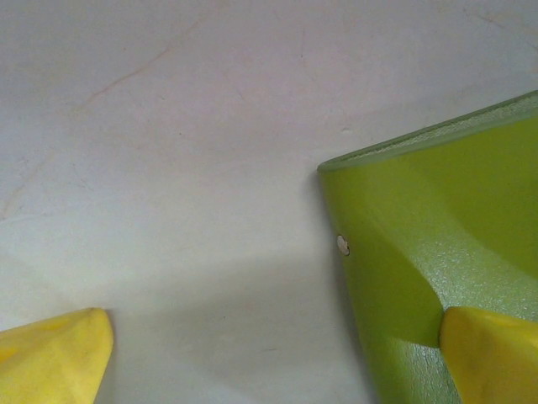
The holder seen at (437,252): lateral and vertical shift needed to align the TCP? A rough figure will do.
right 43 mm, up 22 mm
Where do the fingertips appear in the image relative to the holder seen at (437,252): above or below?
below
